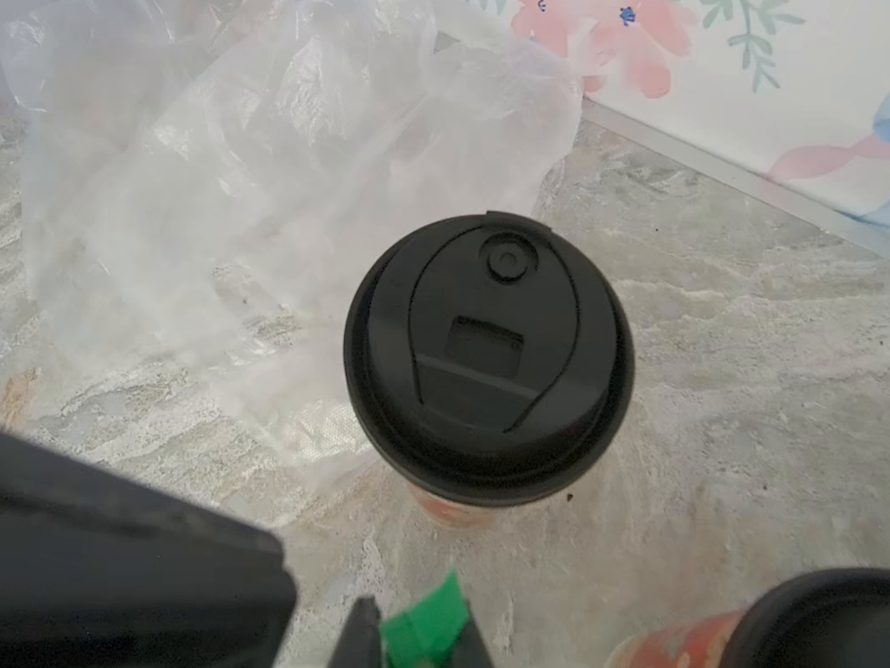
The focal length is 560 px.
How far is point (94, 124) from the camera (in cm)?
43.1
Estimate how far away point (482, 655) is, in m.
0.078
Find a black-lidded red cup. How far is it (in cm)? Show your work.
Pixel: (485, 327)
Edges: (397, 242), (578, 478)
Span in the image = sqrt((578 - 397)^2 + (478 - 242)^2) = 297 px
Physical span: about 8.7 cm
Depth = focal length * physical span / span in the image = 560 * 8.7 / 297 = 16.4 cm
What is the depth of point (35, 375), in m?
0.358
